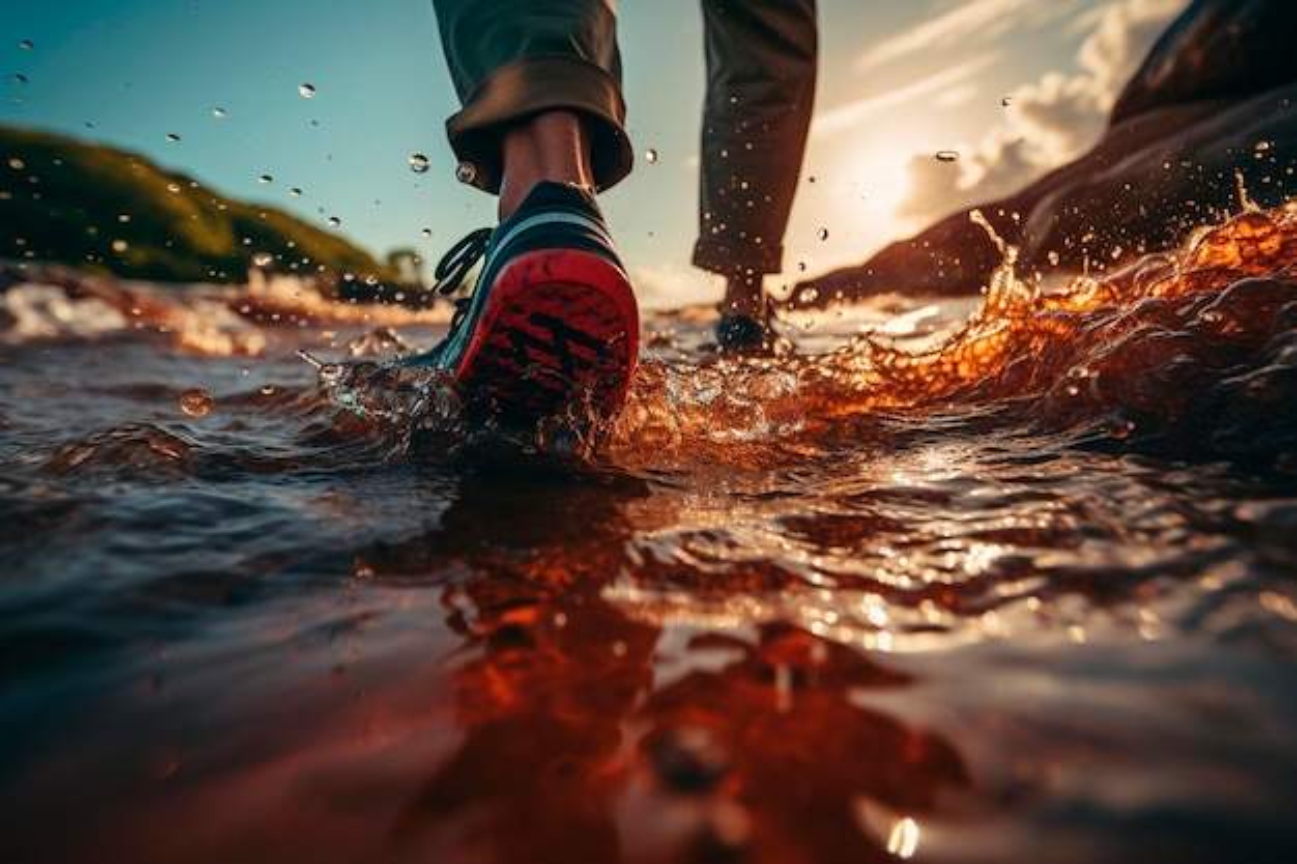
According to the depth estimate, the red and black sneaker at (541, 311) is 19.5 in from the camera.
